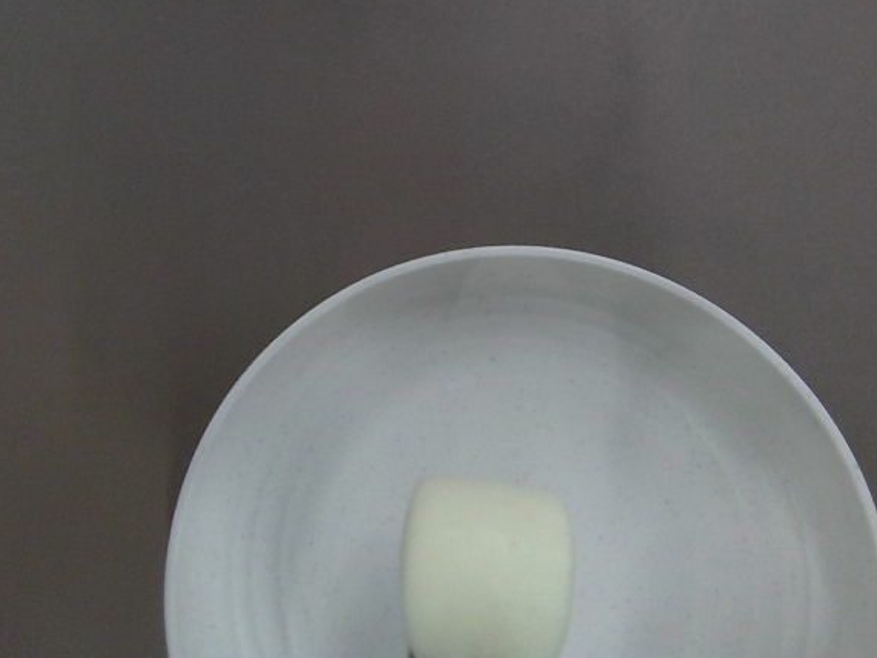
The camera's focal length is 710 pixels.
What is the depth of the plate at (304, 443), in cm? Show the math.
True span ≈ 17.5 cm
Edges: (195, 451), (850, 451)
Span in pixels = 850 - 195 = 655 px
Distance from the camera = focal length * true span / span in pixels = 710 * 17.5 / 655 = 19.0 cm
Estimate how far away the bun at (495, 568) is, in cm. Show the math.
True span ≈ 3.6 cm
Edges: (403, 568), (572, 568)
Span in pixels = 572 - 403 = 169 px
Distance from the camera = focal length * true span / span in pixels = 710 * 3.6 / 169 = 15.1 cm
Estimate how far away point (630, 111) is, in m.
0.217
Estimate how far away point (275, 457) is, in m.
0.207
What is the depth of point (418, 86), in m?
0.224
